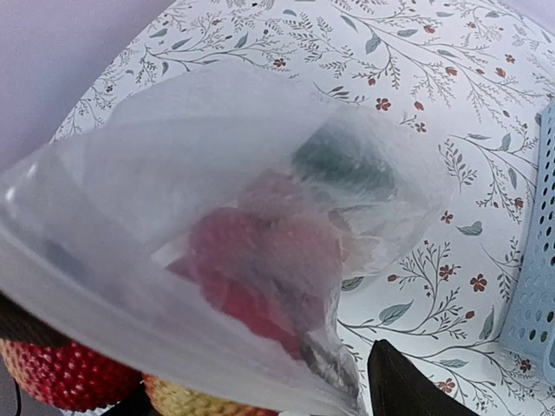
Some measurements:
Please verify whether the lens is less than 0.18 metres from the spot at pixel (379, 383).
yes
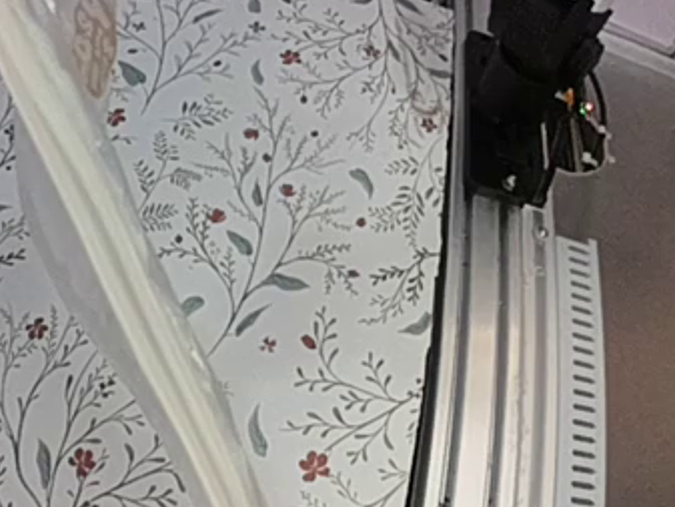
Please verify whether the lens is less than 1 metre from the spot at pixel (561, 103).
yes
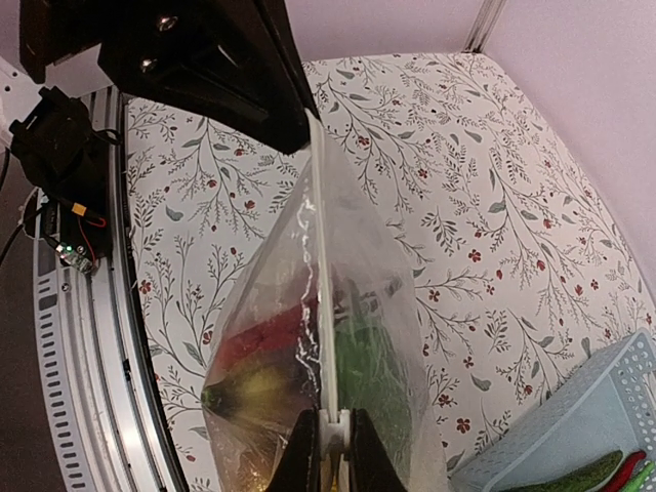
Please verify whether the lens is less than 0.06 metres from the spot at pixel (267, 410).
no
